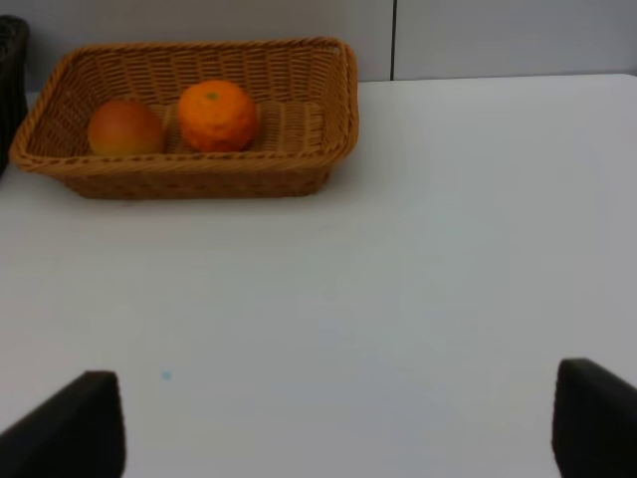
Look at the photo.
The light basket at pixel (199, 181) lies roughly 0.436 m from the fingertips.
